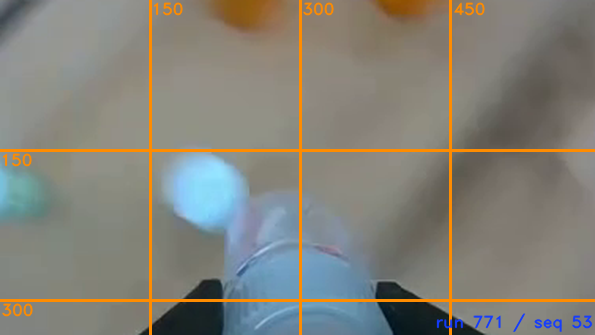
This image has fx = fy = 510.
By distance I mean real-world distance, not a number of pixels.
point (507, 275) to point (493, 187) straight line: 0.056 m
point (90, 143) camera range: 0.237 m
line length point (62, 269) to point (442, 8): 0.232 m
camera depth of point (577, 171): 0.340 m
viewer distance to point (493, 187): 0.328 m
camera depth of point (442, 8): 0.281 m
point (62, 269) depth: 0.229 m
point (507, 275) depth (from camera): 0.325 m
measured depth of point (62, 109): 0.236 m
